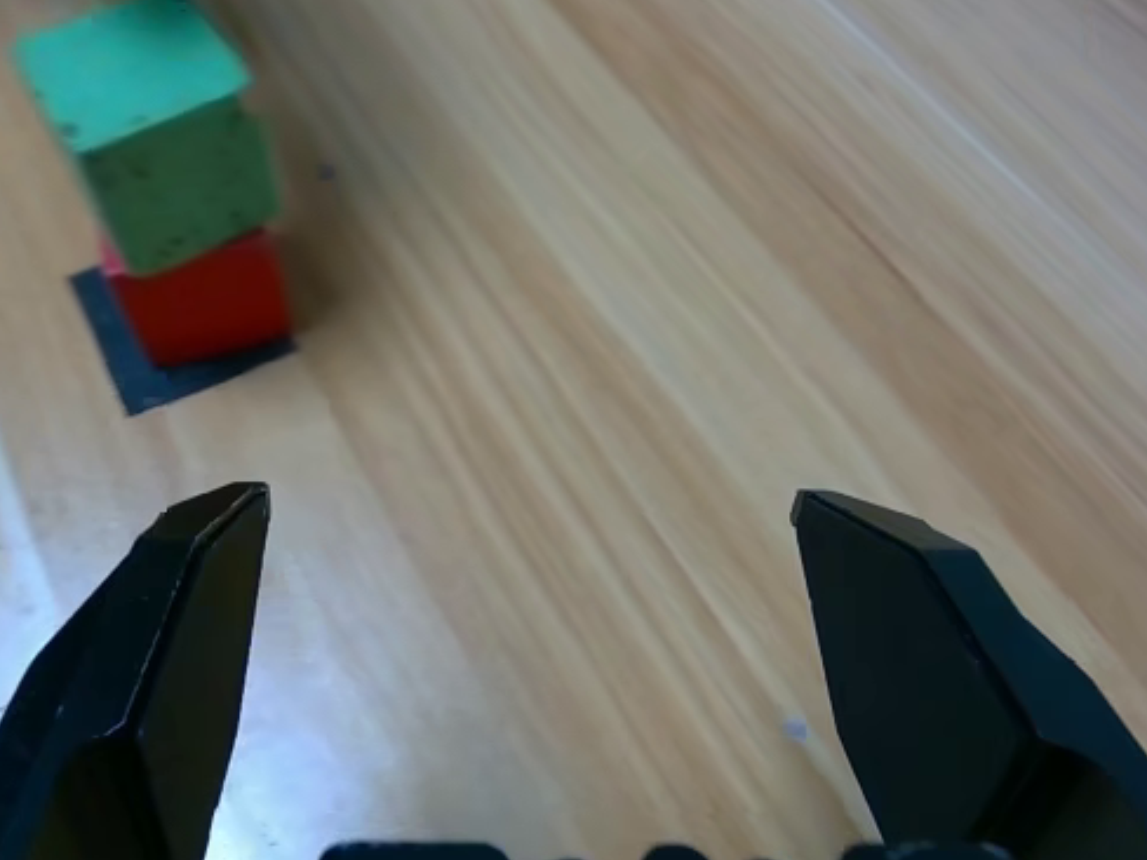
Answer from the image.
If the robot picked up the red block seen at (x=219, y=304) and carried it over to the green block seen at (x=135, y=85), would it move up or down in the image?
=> up
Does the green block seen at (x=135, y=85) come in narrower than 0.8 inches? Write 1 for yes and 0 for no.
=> 0
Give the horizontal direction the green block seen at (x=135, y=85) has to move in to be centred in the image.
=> right
